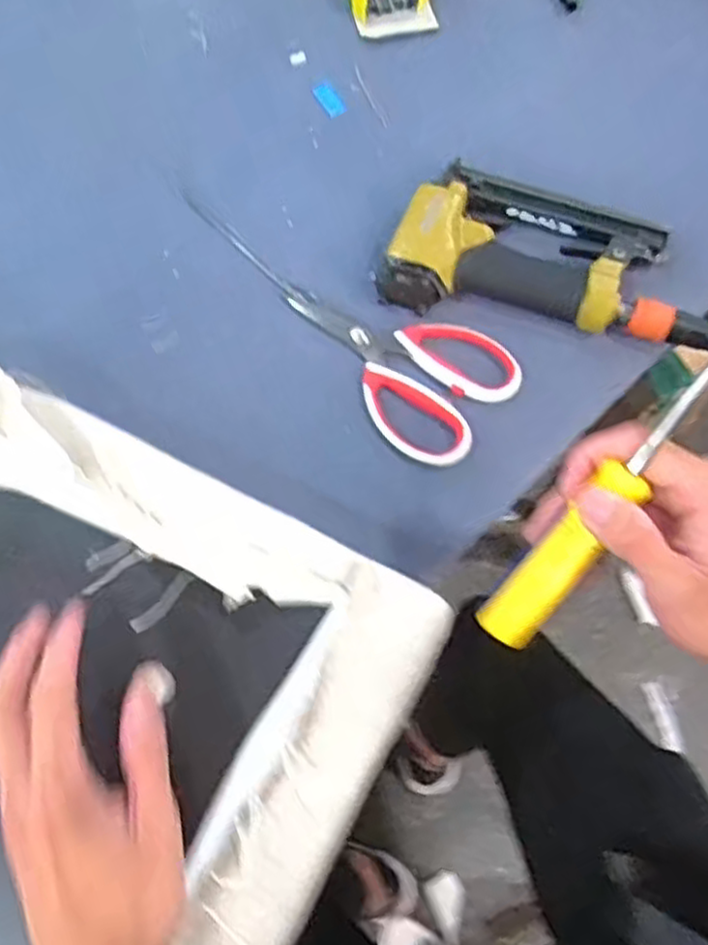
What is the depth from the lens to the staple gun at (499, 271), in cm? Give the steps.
Edges: (389, 240), (622, 314)
Real span across the line of sight: about 18.7 cm
Apparent span = sqrt((622 - 389)^2 + (314 - 240)^2) = 244 px
Focal length: about 730 px
Distance from the camera = focal length * real span / apparent span = 730 * 18.7 / 244 = 55.9 cm
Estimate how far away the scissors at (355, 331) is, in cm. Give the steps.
Edges: (192, 211), (520, 368)
Real span across the line of sight: about 27.6 cm
Apparent span = sqrt((520 - 192)^2 + (368 - 211)^2) = 364 px
Distance from the camera = focal length * real span / apparent span = 730 * 27.6 / 364 = 55.4 cm
